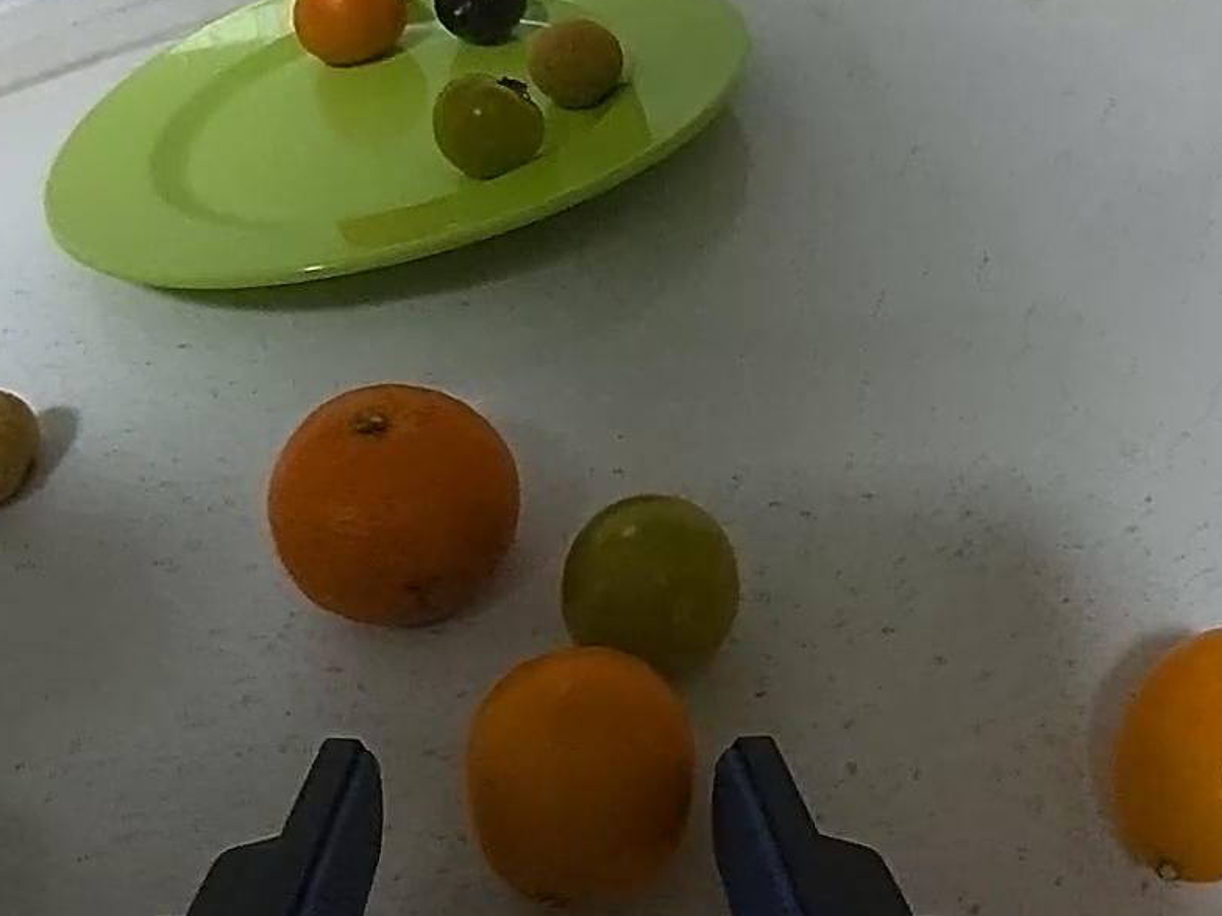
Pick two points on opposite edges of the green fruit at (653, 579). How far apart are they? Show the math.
True span ≈ 2.6 cm
Opposite edges: (568, 546), (737, 613)
Span in pixels = √((737 − 568)² + (613 − 546)²) = 182 px
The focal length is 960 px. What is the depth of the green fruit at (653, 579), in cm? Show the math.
Depth = focal length × true span / span in pixels = 960 × 2.6 / 182 = 13.7 cm
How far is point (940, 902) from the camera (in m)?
0.12
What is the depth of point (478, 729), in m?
0.12
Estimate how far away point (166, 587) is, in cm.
17.2
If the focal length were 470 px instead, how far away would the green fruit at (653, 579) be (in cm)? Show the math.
Depth = focal length × true span / span in pixels = 470 × 2.6 / 182 = 6.7 cm
